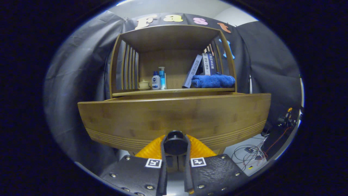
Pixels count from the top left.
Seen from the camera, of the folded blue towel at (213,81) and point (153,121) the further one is the folded blue towel at (213,81).
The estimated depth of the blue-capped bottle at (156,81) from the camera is 55.3cm.
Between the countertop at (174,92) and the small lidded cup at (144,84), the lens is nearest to the countertop.
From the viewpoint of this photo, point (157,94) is 32.5cm away.
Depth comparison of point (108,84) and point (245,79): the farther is point (245,79).
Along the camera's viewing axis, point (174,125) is 15.9cm out.
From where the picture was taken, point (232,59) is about 29.7cm away.
